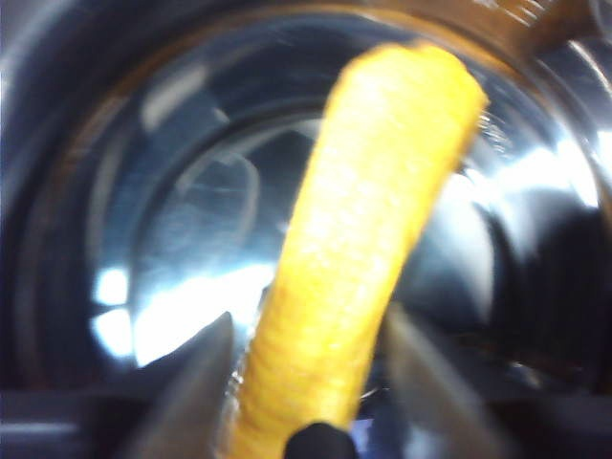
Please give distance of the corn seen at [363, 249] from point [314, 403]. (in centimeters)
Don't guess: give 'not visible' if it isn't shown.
3.9 cm.
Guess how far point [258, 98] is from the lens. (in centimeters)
16.1 cm.
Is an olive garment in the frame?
No.
